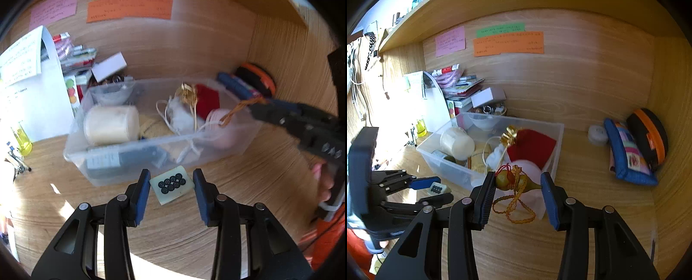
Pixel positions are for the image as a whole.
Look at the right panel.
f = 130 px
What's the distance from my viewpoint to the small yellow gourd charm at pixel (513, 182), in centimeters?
It's about 11 centimeters away.
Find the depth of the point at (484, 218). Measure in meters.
Depth: 0.07 meters.
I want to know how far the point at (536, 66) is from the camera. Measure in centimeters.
30 centimeters or so.
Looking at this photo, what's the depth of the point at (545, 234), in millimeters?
Somewhere near 160 millimeters.
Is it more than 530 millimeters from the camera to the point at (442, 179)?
nope
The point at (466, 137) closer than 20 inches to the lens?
yep
